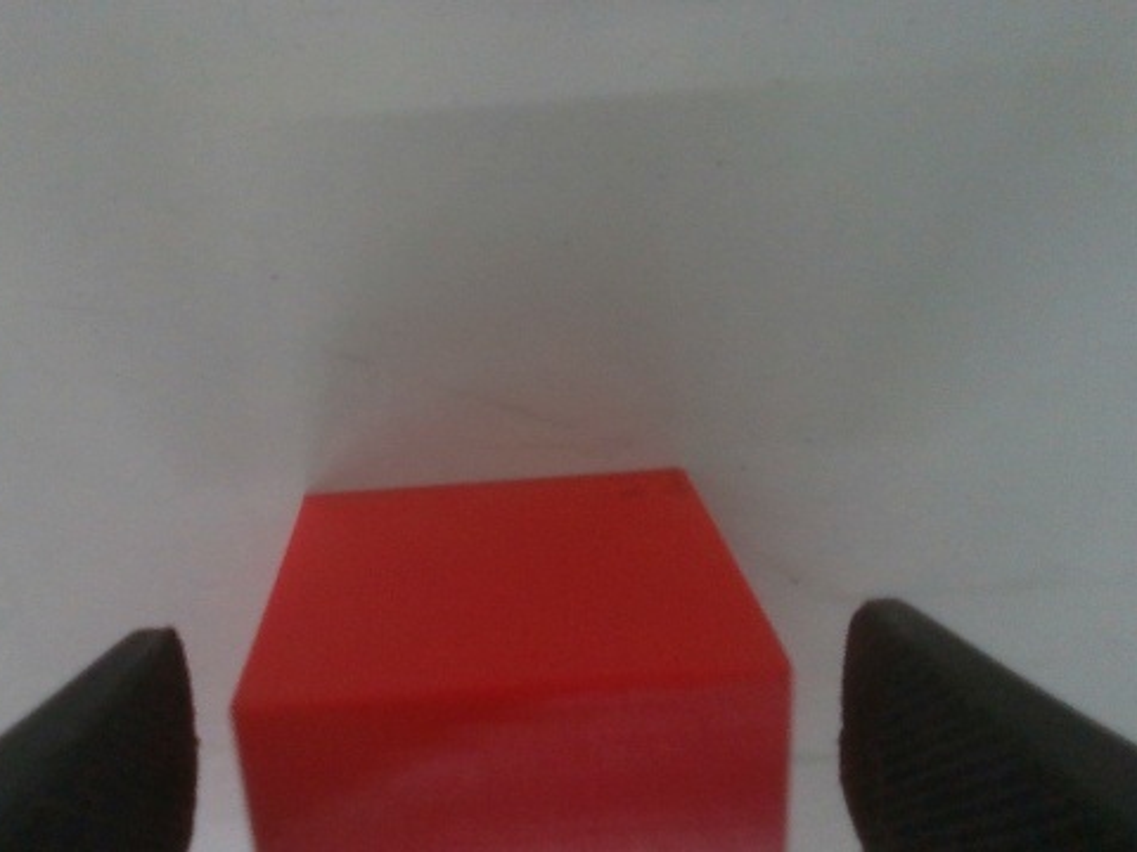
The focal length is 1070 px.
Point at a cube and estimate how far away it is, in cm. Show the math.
Pixel: (512, 652)
Edges: (247, 660), (787, 660)
Size in the image = 787 - 247 = 540 px
Real size ~ 5.3 cm
Depth = focal length * real size / size in the image = 1070 * 5.3 / 540 = 10.5 cm
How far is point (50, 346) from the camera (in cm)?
13.5
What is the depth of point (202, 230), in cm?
13.2
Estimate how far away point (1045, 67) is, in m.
0.133
